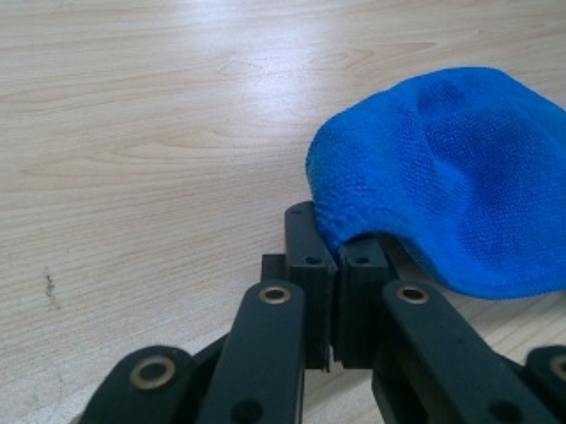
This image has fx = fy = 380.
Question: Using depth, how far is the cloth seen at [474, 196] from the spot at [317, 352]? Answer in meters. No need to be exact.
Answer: 0.13 meters.

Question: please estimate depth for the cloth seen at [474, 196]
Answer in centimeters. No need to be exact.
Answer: 18 centimeters.

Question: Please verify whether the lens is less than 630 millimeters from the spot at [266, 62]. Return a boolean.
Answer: True

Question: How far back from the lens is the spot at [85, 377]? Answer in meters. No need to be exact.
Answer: 0.13 meters.

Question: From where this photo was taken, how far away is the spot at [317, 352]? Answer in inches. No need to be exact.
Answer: 3 inches.

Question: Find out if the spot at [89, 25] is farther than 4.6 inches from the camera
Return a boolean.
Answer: True

